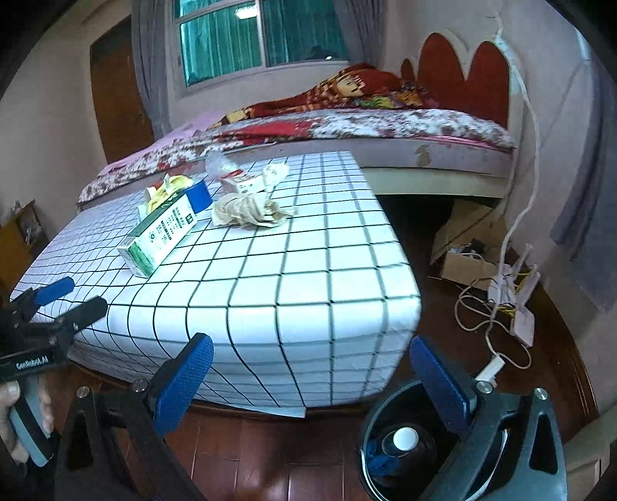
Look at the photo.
Tell me which of the bed at [366, 127] and the white-capped bottle at [405, 437] sits nearer to the lens.
The closer one is the white-capped bottle.

Estimate, in the real 3D scene, the distance from the power strip at [491, 369] to the white-capped bottle at [405, 437]. (Unit: centimeters)
29.1cm

What distance is the power strip at [491, 369] from the camera at, in centimeters?
Roughly 42.5cm from the viewpoint.

For this image, is the camera closer to the beige crumpled paper at [247, 210] or not, when compared with the surface at [289, 138]? Reply YES or NO.
YES

Find the distance between the surface at [257, 81] and the camera. (Unit: centimeters)
I'd estimate 157.3cm.

How far is the surface at [379, 142] from me, looking through this camera, in centimeters?
Approximately 62.1cm.

What margin of depth does the surface at [359, 101] have over the surface at [319, 205], in centimeters?
Around 82.5cm deeper.

